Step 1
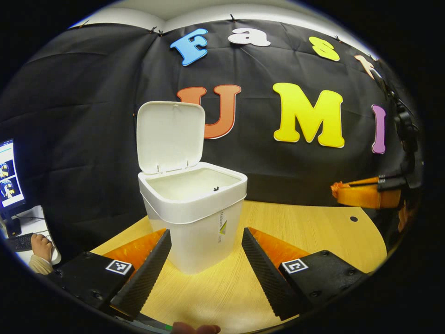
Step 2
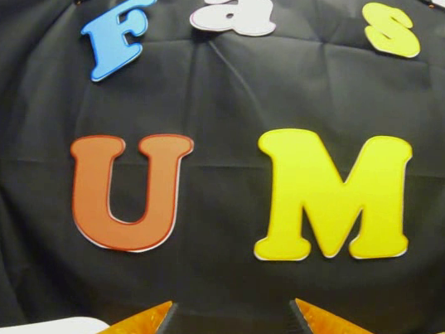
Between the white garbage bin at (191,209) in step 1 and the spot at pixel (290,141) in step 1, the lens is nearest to the white garbage bin at (191,209) in step 1.
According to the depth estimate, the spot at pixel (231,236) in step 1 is 0.333 metres from the camera.
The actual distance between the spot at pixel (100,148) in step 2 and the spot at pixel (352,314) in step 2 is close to 0.730 metres.
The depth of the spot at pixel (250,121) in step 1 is 0.602 metres.
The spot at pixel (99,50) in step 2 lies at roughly 0.647 metres from the camera.
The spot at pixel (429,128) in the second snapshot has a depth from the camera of 0.481 metres.
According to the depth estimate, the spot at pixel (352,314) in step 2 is 0.448 metres from the camera.
